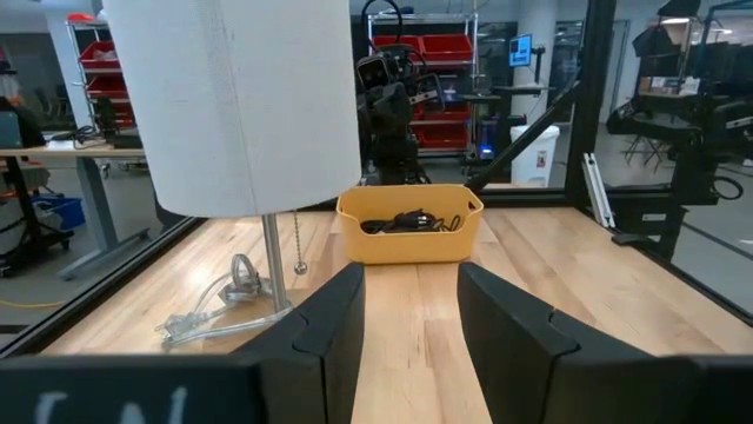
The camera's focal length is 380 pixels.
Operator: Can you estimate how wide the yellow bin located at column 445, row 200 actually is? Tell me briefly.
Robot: About 7.4 in, judging by the image.
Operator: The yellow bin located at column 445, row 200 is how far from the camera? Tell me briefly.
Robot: Depth: 24.9 in.
